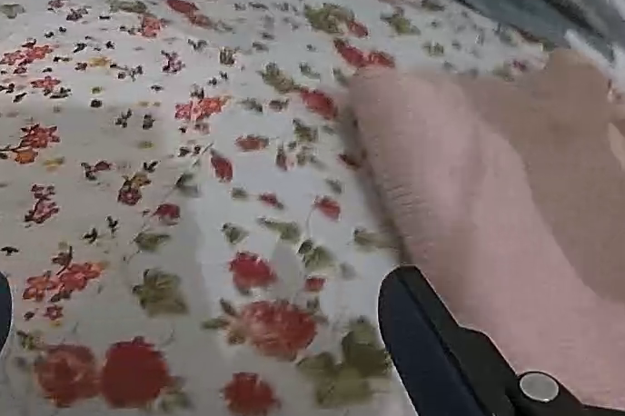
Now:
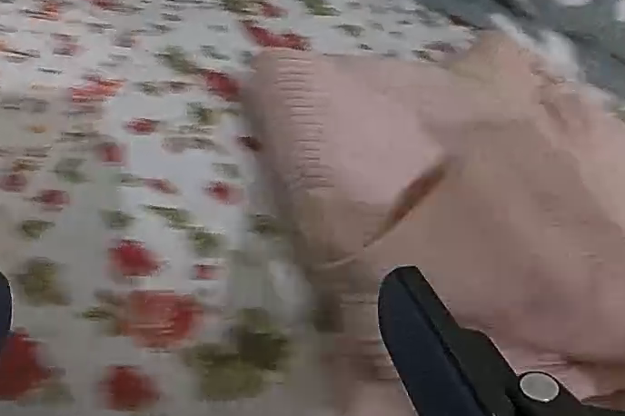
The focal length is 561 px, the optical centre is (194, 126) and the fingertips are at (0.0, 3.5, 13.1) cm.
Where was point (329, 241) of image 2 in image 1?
[428, 254]
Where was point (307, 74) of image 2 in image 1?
[397, 92]
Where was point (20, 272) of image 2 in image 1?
[136, 283]
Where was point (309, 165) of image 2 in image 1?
[405, 181]
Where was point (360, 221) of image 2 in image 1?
[453, 235]
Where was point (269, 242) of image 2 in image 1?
[372, 254]
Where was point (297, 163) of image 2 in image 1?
[395, 180]
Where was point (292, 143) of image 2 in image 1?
[389, 160]
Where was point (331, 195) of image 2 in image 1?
[427, 210]
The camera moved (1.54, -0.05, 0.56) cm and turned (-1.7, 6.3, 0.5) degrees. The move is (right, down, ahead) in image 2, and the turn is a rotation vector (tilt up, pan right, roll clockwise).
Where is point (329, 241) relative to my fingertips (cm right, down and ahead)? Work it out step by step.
Same point in image 1: (428, 254)
Lens distortion: too large to triangulate
Depth ≈ 16.6 cm
Right of the camera = (x − centre x) × depth ÷ focal length = (329 − 194) × 16.6 ÷ 561 = 4.0 cm
Down from the camera = (y − centre y) × depth ÷ focal length = (241 − 126) × 16.6 ÷ 561 = 3.4 cm
From the fingertips = (right, down, depth) − fingertips = (4.0, 3.4, 16.6) − (0.0, 3.5, 13.1) = (4.0, -0.1, 3.5) cm
If I closed now, would that point be between the fingertips? no
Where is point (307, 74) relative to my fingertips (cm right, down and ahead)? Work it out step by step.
Same point in image 1: (397, 92)
Lens distortion: too large to triangulate
Depth ≈ 20.8 cm
Right of the camera = (x − centre x) × depth ÷ focal length = (307 − 194) × 20.8 ÷ 561 = 4.2 cm
Down from the camera = (y − centre y) × depth ÷ focal length = (74 − 126) × 20.8 ÷ 561 = -1.9 cm
From the fingertips = (right, down, depth) − fingertips = (4.2, -1.9, 20.8) − (0.0, 3.5, 13.1) = (4.2, -5.4, 7.7) cm
If I closed now, would that point be between the fingertips? no
